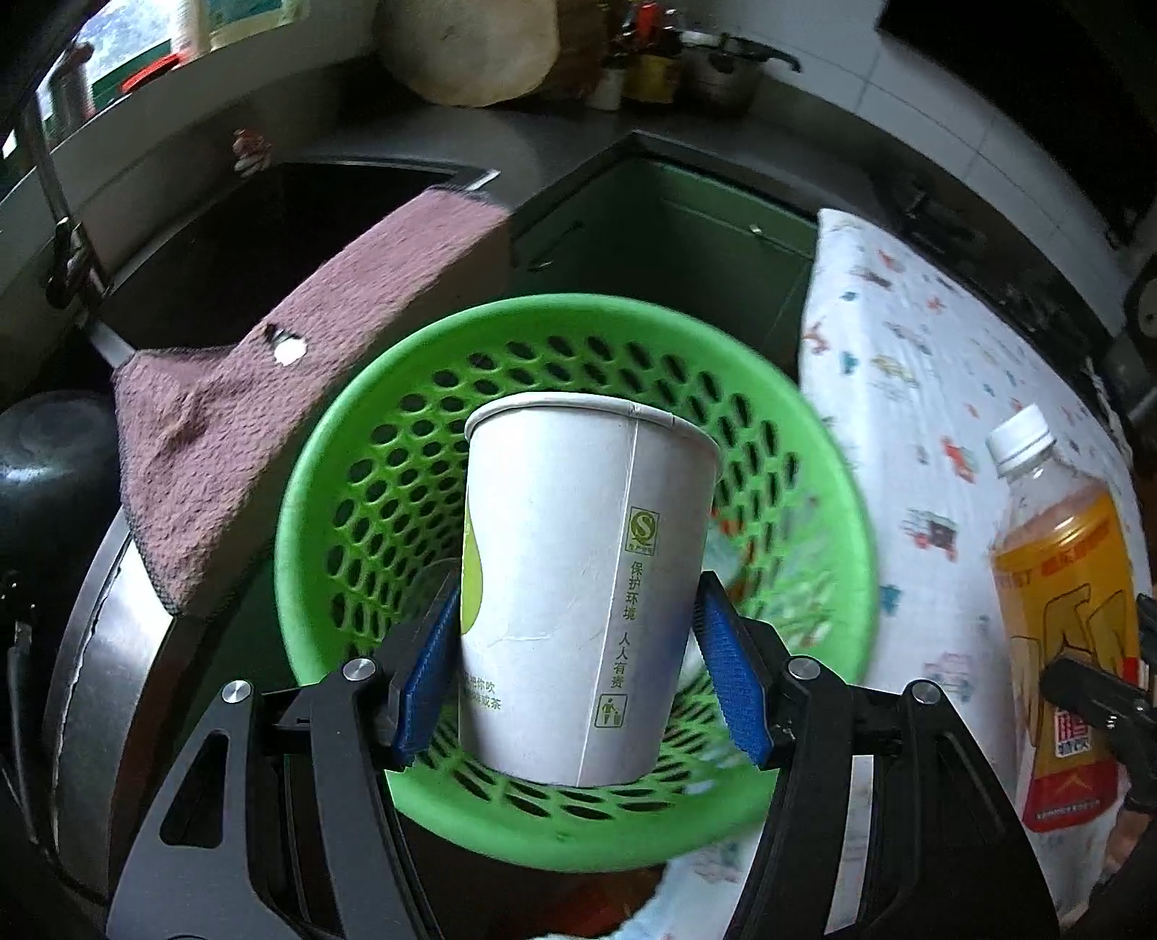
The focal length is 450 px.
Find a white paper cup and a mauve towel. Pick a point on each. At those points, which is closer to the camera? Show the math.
White paper cup: at (588, 494), depth ≈ 8.9 cm
Mauve towel: at (215, 426), depth ≈ 19.6 cm
Depths: 8.9 < 19.6
Closer to the camera: white paper cup
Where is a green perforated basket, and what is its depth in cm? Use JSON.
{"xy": [375, 494], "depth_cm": 22.0}
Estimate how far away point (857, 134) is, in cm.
68.5
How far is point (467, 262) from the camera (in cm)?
30.4
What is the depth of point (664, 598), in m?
0.092
